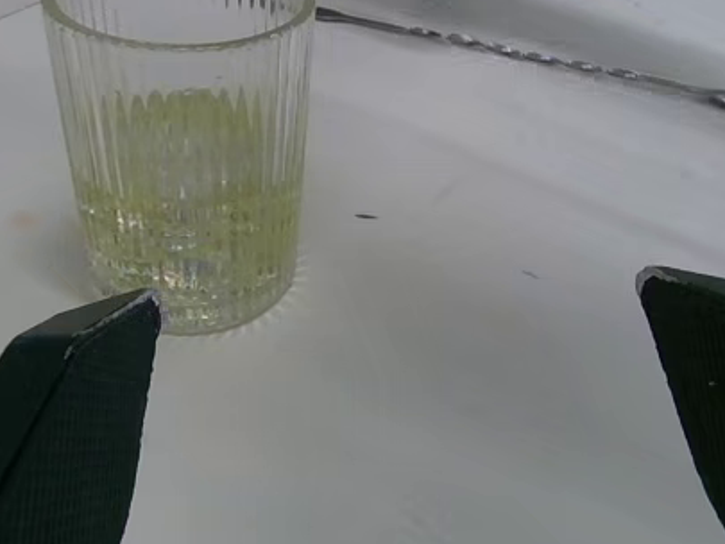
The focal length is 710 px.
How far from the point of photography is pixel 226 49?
0.530 feet

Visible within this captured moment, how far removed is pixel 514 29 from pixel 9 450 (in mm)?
385

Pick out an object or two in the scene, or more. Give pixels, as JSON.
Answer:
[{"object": "glass", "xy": [179, 131]}]

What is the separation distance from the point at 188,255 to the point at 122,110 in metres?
0.049

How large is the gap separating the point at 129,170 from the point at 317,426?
0.280 feet

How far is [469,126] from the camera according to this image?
0.317m

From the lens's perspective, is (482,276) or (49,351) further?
(482,276)

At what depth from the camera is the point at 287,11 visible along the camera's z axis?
193 mm

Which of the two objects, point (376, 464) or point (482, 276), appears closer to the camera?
point (376, 464)

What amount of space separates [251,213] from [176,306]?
36 millimetres

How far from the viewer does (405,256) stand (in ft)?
0.821

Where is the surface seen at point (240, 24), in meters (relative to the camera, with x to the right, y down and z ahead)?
(-0.037, -0.075, 0.209)

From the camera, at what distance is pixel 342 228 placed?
259mm

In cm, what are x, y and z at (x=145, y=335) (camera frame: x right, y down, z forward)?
(-2.9, 0.8, 9.4)

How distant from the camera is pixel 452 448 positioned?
0.195 m

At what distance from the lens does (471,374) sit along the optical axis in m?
0.214

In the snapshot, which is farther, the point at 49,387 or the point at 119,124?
the point at 119,124

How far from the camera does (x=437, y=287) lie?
241mm
